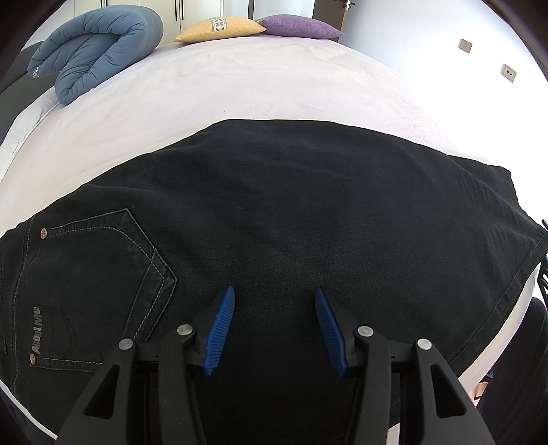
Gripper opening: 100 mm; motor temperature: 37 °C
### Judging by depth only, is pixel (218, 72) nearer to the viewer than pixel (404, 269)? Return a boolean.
false

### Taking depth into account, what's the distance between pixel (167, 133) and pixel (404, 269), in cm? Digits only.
26.8

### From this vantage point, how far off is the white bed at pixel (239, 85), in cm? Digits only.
26.5

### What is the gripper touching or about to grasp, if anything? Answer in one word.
Jeans

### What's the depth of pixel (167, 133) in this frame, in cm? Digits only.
20.2

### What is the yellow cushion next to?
The yellow cushion is next to a purple cushion.

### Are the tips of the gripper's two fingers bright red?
No, the tips of the gripper's fingers are blue.

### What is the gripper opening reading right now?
The gripper opening reads 100 mm.

